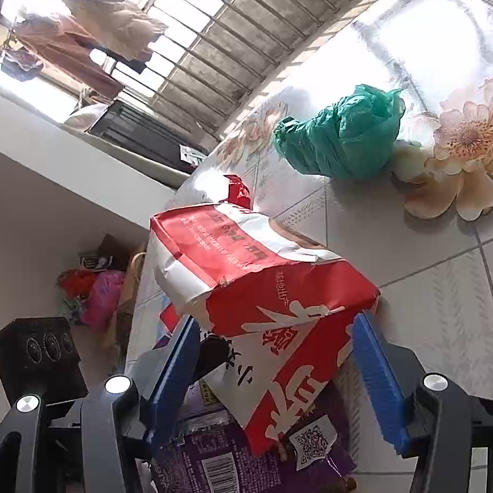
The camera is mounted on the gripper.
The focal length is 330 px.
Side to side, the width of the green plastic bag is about 2.2 inches.
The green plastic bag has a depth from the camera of 7.6 inches.
